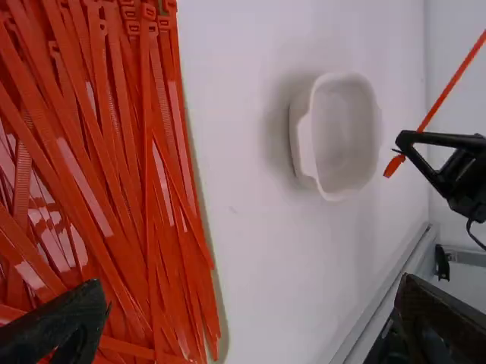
How far left or right should I steer the arm to line up with the white bowl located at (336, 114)?
Answer:
12.3 centimeters right
What is the remaining forward travel for the fingers to reach the white bowl?
Answer:
35.1 centimeters
